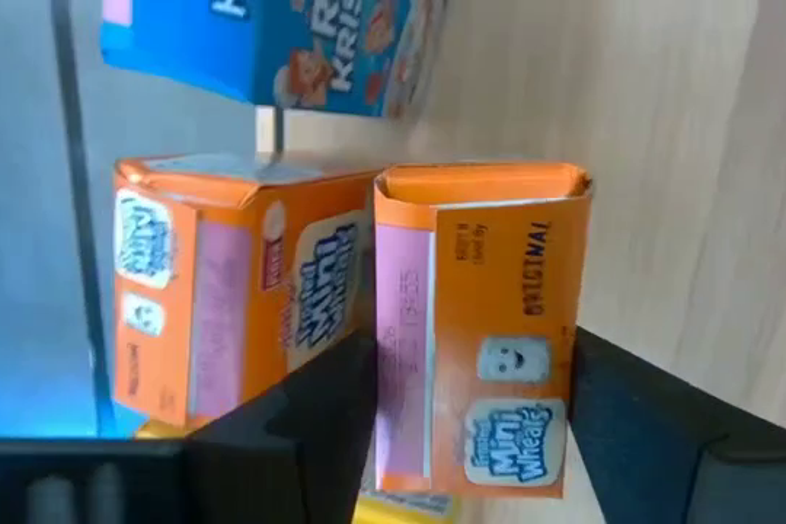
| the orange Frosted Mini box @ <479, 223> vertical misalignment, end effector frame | 34 millimetres up |
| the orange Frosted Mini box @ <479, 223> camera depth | 84 millimetres |
